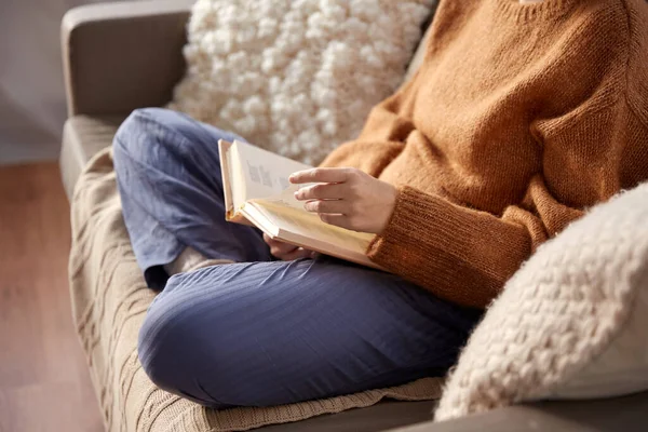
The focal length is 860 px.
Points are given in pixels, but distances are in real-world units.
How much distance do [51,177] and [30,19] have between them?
42cm

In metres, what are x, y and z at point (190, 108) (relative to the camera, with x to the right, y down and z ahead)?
(-0.26, -0.21, 1.66)

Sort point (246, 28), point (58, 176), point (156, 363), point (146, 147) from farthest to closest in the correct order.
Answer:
point (58, 176) → point (246, 28) → point (146, 147) → point (156, 363)

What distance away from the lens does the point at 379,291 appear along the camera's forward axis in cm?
103

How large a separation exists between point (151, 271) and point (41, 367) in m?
0.54

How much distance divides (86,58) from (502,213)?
921 mm

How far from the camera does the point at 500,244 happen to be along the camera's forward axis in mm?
1024

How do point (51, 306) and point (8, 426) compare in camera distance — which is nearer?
point (8, 426)

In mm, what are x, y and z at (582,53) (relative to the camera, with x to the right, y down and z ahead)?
(312, -196, 1035)

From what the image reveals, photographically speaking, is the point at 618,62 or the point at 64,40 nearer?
the point at 618,62

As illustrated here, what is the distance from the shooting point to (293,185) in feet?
3.68

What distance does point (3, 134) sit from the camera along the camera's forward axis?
2.32 meters

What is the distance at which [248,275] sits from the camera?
1.03 metres

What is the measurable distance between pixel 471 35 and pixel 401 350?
1.64ft

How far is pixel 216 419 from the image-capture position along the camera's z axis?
38.6 inches

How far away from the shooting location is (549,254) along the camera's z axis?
0.76 m

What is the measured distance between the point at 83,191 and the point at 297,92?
43cm

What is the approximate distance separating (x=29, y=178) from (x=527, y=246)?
5.25ft

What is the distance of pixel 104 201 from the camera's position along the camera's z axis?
1477 mm

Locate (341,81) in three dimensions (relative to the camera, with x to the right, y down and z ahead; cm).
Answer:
(3, -25, 158)

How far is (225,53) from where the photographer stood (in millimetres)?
1635

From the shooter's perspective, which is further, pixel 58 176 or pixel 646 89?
pixel 58 176

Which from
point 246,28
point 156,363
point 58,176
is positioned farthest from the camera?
point 58,176
